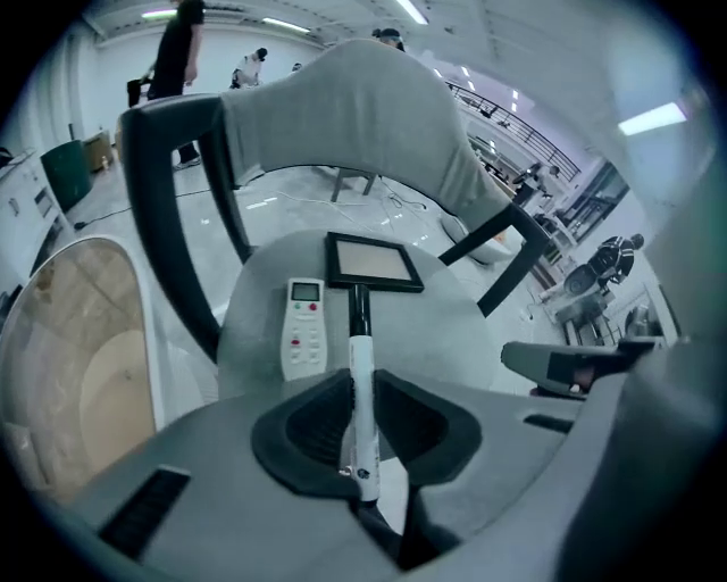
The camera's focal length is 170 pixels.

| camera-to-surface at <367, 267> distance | 26.2 cm. |
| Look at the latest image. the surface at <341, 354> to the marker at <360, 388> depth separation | 7.5 cm. |
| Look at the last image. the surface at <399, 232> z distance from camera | 126.9 cm. |
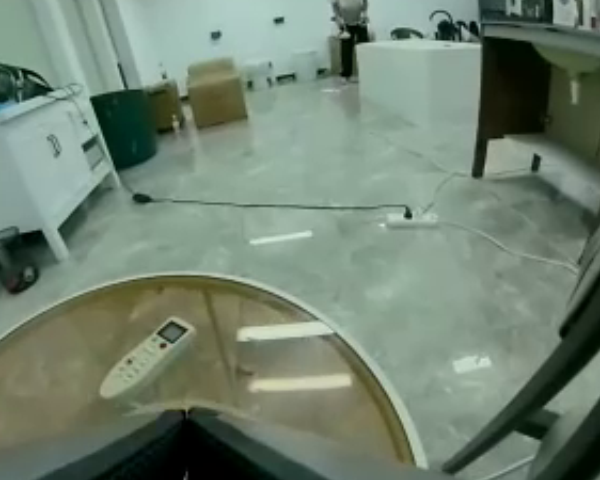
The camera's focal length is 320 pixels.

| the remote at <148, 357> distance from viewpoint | 31.1 cm. |
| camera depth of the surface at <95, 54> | 300.1 cm. |
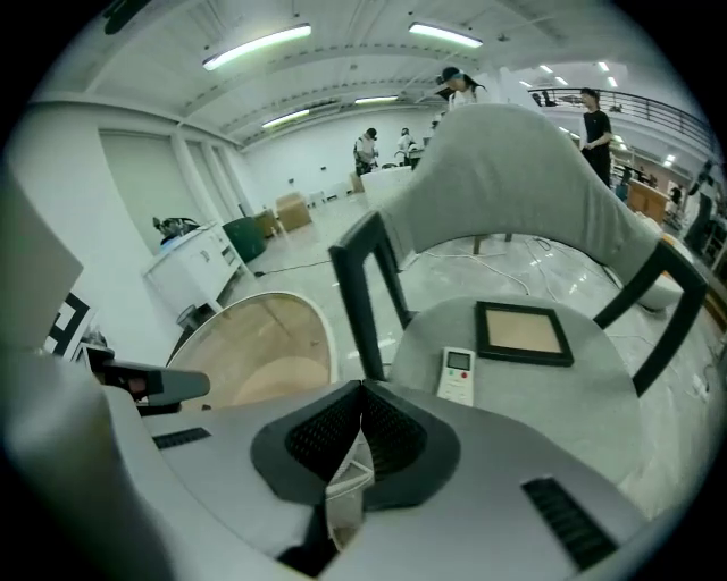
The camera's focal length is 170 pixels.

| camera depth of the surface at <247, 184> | 364.1 cm. |
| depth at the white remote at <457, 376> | 18.5 cm. |
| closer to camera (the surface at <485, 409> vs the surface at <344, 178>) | The surface at <485, 409>. |
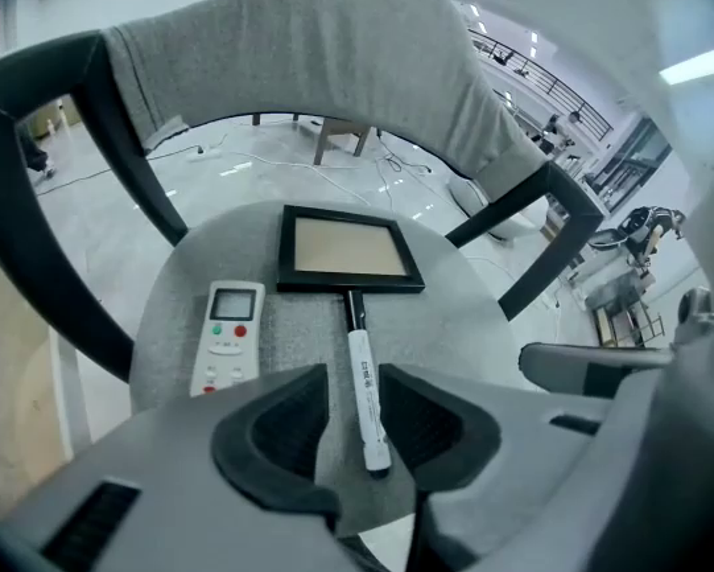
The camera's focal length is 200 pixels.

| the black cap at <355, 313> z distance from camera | 17.3 cm. |
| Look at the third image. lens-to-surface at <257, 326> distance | 53.8 cm. |
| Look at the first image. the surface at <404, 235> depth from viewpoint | 127.6 cm. |
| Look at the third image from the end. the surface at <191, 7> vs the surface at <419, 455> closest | The surface at <419, 455>. |
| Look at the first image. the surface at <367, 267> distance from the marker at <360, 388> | 18.8 cm. |
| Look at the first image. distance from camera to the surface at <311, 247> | 26.6 cm. |
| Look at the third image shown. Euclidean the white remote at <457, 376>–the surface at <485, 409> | 5.7 cm. |
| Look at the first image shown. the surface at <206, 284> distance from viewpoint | 57.0 cm. |
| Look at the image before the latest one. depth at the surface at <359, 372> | 71.1 cm. |
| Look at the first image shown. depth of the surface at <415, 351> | 20.6 cm. |
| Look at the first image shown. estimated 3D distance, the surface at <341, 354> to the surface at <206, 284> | 74.2 cm. |
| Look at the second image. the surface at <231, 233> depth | 142.6 cm. |
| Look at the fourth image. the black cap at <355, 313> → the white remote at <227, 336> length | 10.1 cm. |
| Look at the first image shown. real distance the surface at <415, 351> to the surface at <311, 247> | 21.8 cm. |
